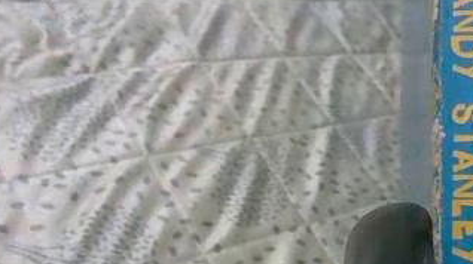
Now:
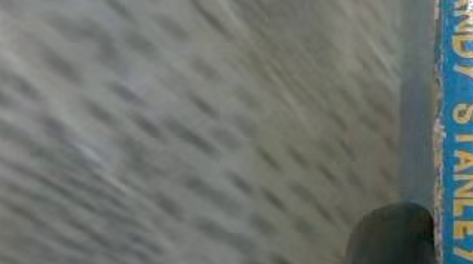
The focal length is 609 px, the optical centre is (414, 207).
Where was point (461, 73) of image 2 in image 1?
moved
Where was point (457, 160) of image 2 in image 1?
moved
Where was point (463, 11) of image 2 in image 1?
moved
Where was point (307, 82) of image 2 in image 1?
out of view
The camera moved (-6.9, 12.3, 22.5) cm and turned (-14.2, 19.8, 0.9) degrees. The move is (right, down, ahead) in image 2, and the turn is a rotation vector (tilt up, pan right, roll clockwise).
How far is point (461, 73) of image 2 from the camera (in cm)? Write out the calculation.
Same point in image 1: it moved, so can't triangulate
Depth by eye ≈ 7.7 cm
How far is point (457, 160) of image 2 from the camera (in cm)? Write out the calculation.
Same point in image 1: it moved, so can't triangulate
Depth by eye ≈ 7.4 cm
